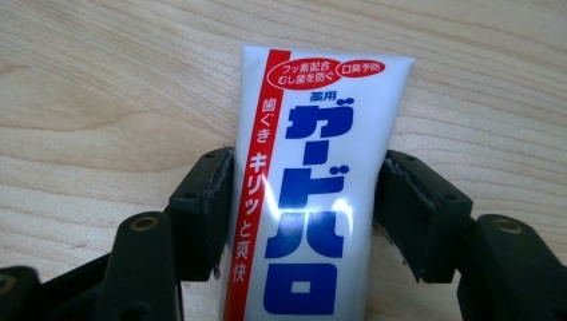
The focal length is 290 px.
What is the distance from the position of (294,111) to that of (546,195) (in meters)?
0.102

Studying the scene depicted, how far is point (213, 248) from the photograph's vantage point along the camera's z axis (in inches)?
2.84

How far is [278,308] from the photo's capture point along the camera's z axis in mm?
70

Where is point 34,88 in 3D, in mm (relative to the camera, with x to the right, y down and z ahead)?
(-99, -28, 115)

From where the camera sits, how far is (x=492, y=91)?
0.116 metres

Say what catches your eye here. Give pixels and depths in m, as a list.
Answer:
- toothpaste tube (314,181): 0.081 m

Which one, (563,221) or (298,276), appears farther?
(563,221)

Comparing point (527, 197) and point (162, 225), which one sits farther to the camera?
point (527, 197)

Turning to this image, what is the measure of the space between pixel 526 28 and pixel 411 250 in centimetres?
11.2

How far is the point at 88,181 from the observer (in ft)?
0.360

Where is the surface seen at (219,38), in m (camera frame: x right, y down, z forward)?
(-0.026, -0.050, 0.119)

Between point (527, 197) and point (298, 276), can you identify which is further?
point (527, 197)

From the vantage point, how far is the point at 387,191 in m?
0.086

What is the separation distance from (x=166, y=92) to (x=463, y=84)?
11.9 centimetres

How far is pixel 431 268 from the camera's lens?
0.071 m

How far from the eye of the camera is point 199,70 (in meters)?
0.116

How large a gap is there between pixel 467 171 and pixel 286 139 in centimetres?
7.4

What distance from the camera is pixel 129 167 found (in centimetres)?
11.0
